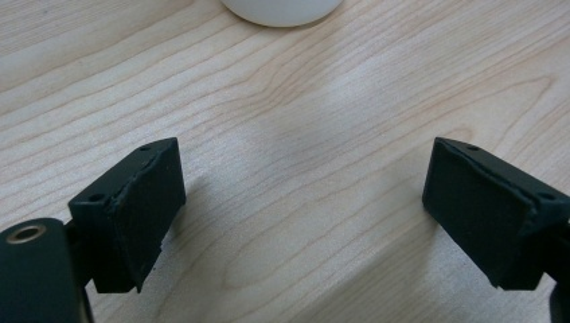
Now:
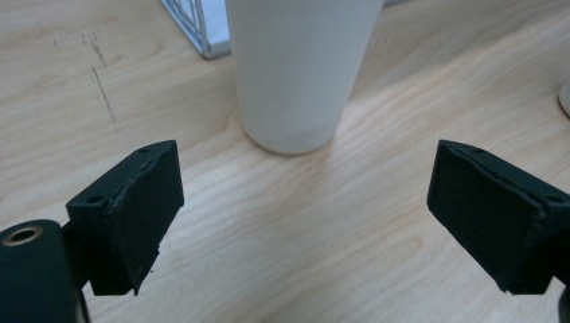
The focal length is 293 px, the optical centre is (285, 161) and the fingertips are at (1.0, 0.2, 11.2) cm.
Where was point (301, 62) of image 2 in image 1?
out of view
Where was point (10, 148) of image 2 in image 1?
out of view
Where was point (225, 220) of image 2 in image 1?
[195, 114]
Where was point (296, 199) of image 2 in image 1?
[293, 85]
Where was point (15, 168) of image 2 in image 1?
out of view
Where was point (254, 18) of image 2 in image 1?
out of view
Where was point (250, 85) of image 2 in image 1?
out of view
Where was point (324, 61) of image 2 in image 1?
out of view
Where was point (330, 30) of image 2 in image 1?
out of view
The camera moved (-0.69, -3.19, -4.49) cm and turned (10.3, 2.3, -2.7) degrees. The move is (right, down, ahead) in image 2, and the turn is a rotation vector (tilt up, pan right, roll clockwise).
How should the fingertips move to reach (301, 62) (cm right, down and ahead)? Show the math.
In image 1: out of view, so can't triangulate
Depth by eye ≈ 13.2 cm
Right of the camera = (x − centre x) × depth ÷ focal length = (301 − 285) × 13.2 ÷ 293 = 0.7 cm
Down from the camera = (y − centre y) × depth ÷ focal length = (62 − 161) × 13.2 ÷ 293 = -4.5 cm
Offset = (right, down, depth) − fingertips = (0.7, -4.5, 13.2) − (1.0, 0.2, 11.2) = (-0.3, -4.7, 2.0) cm
Between the fingers? no
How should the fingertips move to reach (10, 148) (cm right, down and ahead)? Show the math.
In image 1: out of view, so can't triangulate
Depth by eye ≈ 17.6 cm
Right of the camera ≈ -16.7 cm
Down from the camera ≈ -0.8 cm
Offset = (right, down, depth) − fingertips = (-16.7, -0.8, 17.6) − (1.0, 0.2, 11.2) = (-17.7, -1.0, 6.4) cm
Between the fingers? no
